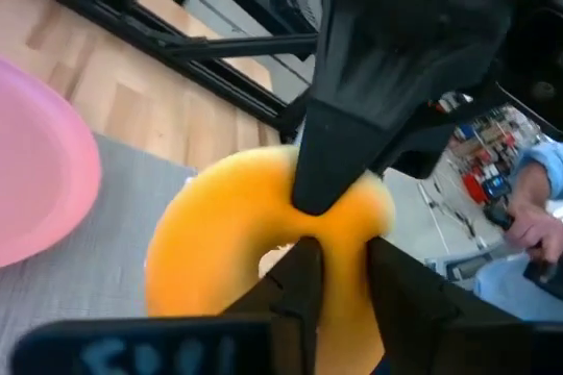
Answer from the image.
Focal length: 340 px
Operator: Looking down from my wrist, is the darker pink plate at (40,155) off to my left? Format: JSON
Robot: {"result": true}
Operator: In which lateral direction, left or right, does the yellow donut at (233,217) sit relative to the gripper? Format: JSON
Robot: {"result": "left"}
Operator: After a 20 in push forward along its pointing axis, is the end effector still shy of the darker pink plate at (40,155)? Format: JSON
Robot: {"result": false}
